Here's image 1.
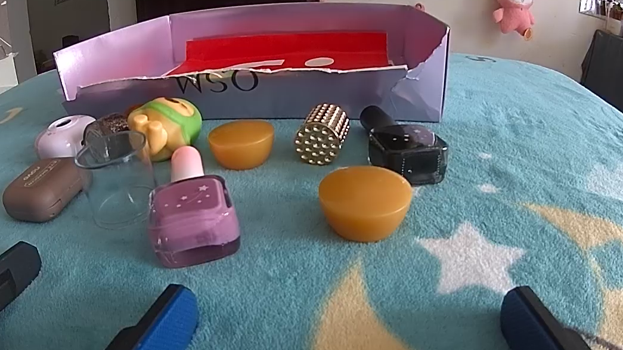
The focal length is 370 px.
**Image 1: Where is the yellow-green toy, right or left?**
Left

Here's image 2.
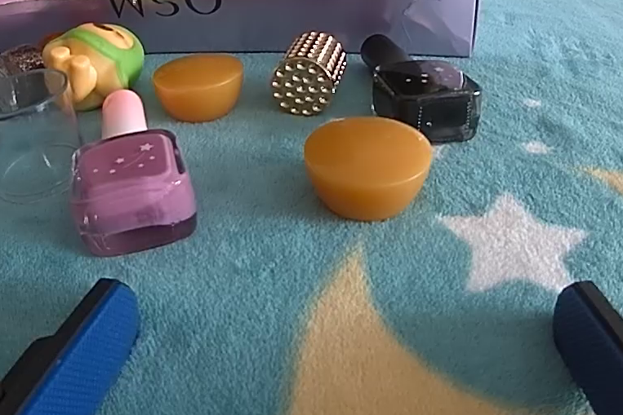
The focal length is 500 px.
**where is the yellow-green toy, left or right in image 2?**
Left

